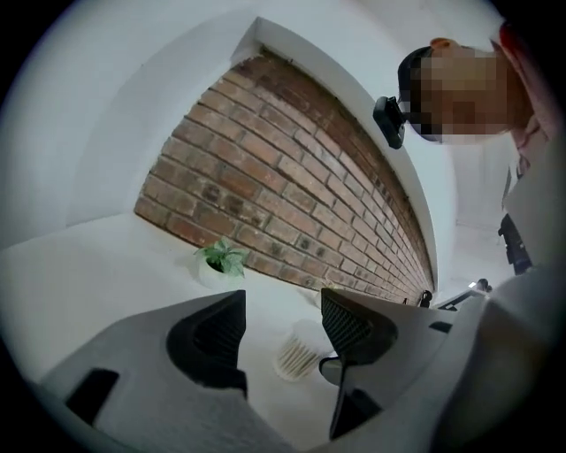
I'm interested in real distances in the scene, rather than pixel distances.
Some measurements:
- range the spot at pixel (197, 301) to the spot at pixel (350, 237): 55.5 centimeters
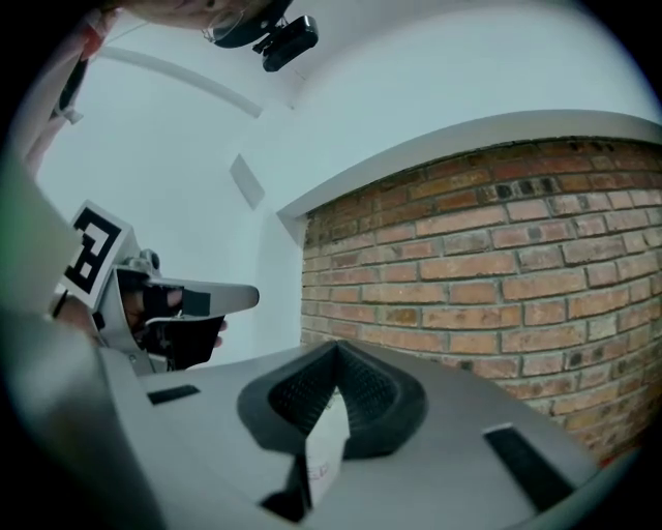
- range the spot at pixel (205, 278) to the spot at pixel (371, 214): 66.9 centimeters
